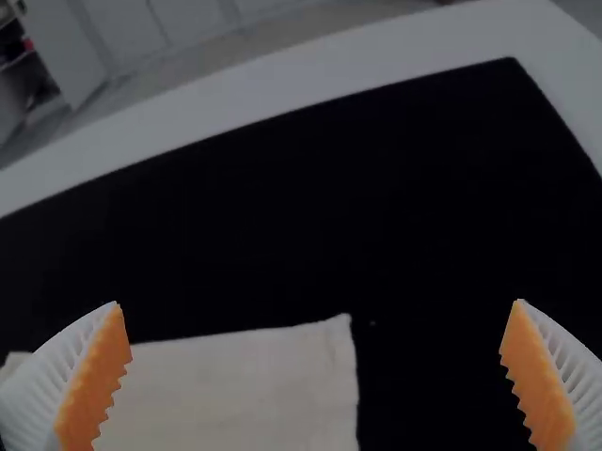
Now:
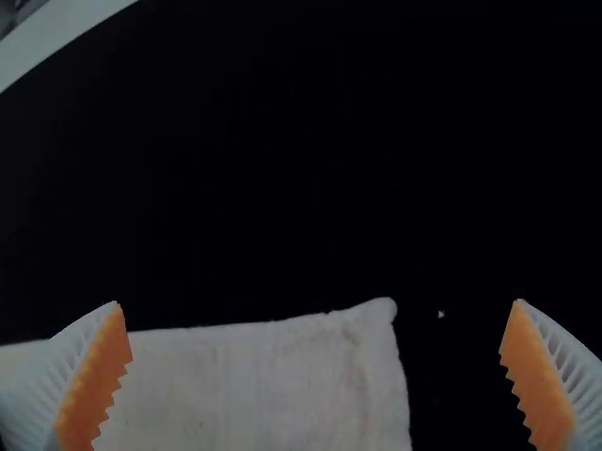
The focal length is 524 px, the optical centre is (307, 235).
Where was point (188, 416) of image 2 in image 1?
[234, 379]
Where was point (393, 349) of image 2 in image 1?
[347, 339]
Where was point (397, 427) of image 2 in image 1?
[348, 373]
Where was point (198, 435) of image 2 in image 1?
[239, 387]
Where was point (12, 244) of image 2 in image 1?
[97, 293]
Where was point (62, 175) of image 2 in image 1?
[141, 254]
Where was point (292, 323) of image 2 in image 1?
[296, 330]
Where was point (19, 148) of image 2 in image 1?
[97, 233]
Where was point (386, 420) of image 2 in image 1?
[342, 370]
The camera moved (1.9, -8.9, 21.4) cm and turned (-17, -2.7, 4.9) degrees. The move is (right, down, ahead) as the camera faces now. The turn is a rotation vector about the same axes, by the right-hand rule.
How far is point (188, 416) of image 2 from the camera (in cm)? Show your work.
In image 1: (234, 379)
Lens distortion: too large to triangulate
Estimated depth ≈ 22.5 cm
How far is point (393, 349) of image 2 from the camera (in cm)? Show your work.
In image 1: (347, 339)
Lens distortion: small
Corrected for the turn = (347, 339) rotated by (17, 2.7, -4.9) degrees = (373, 177)
Disparity in y = 177 - 349 = -172 px
Pixels from centre = 177 - 235 = -58 px
Depth = (focal length * move down - pixels from centre * move ahead) / disparity = (524 * (-8.9) - (-58) * 21.4) / (-172) = (-4663.6 - (-1241.2)) / (-172) = -3422.4 / (-172) = 19.9 cm
